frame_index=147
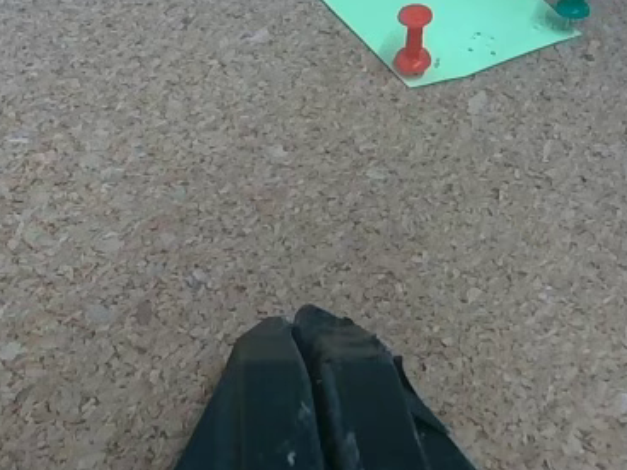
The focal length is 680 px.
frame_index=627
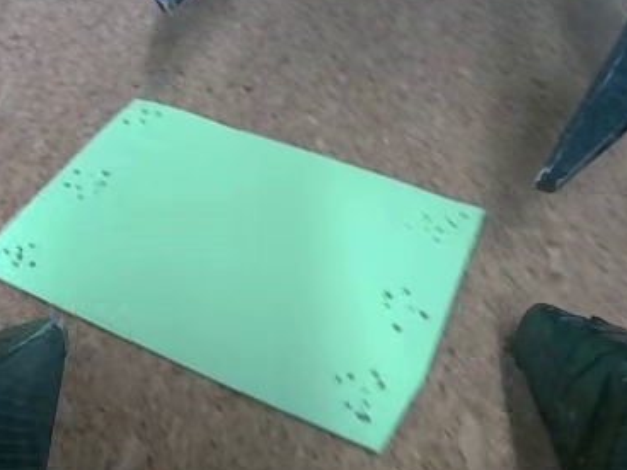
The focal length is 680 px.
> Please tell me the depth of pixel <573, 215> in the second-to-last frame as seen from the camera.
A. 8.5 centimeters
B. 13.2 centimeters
B
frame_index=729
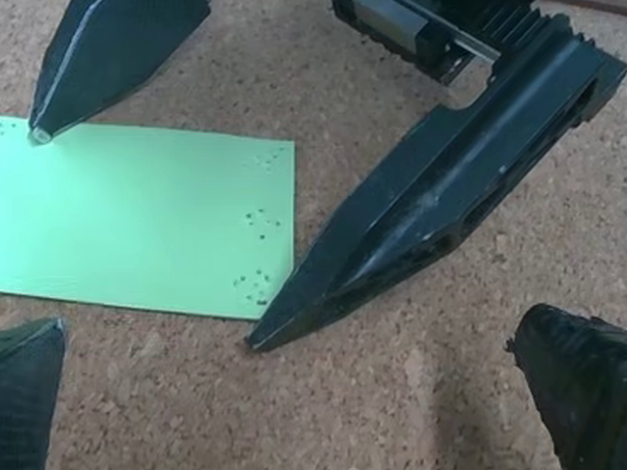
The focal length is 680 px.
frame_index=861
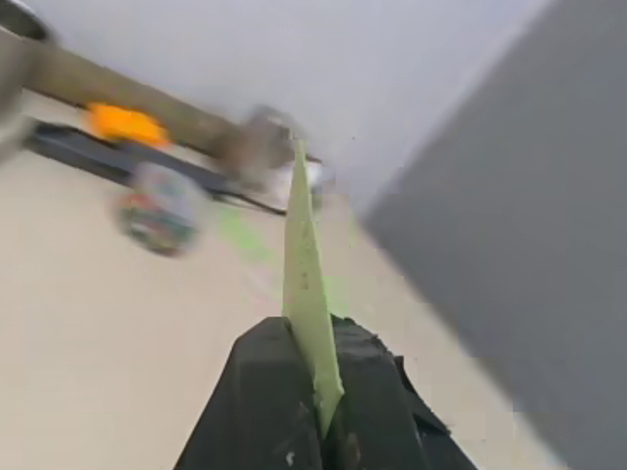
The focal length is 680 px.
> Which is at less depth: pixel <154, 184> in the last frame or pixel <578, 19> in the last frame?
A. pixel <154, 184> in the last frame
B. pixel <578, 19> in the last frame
A
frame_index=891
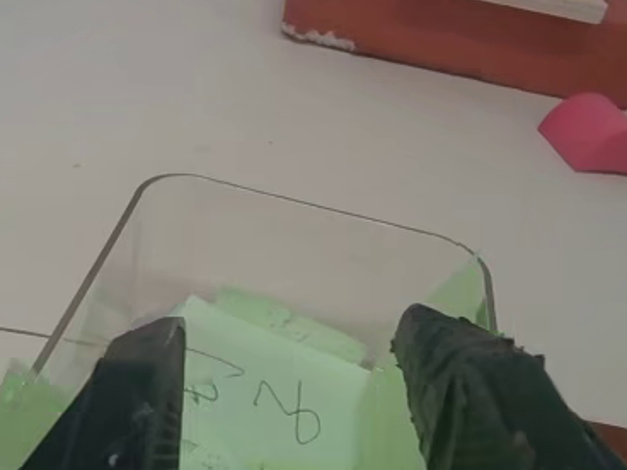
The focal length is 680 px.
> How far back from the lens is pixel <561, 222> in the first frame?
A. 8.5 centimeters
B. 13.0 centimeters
B
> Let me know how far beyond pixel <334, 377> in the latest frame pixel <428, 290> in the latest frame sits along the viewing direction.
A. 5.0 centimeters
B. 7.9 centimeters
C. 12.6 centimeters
A
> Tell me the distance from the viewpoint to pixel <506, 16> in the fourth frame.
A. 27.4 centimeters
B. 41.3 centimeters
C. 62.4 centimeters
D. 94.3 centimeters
D
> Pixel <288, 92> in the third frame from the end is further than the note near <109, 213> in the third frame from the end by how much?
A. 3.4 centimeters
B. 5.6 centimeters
A
